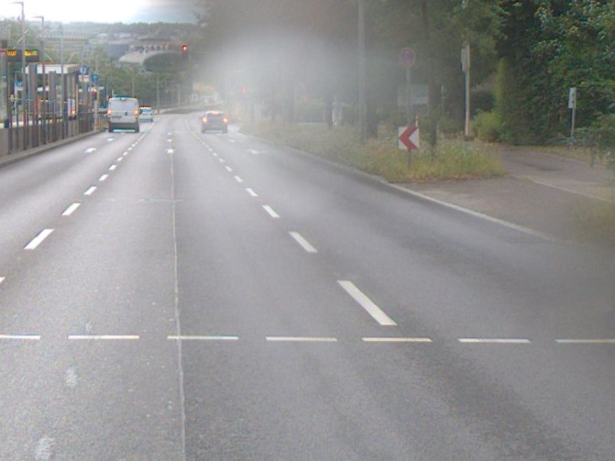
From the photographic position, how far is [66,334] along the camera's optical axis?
1062 cm

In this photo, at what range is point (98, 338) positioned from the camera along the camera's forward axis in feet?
33.8

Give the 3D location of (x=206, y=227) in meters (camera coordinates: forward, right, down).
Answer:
(20.48, -1.40, -0.04)

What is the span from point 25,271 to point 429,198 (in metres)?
14.7

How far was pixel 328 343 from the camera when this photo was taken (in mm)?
10493

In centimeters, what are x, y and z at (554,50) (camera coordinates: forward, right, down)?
(4860, 802, -559)

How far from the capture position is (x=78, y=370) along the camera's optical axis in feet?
29.7

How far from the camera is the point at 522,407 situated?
8.26 m

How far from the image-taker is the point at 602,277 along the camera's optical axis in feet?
49.6

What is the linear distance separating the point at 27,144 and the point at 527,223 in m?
33.9

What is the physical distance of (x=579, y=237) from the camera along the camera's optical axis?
62.0ft

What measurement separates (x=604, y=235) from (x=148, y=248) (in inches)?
215

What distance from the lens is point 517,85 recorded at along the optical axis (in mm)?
51893

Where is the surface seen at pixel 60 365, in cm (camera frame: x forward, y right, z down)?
(932, -155, 81)

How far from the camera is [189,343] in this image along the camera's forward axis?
10285 millimetres
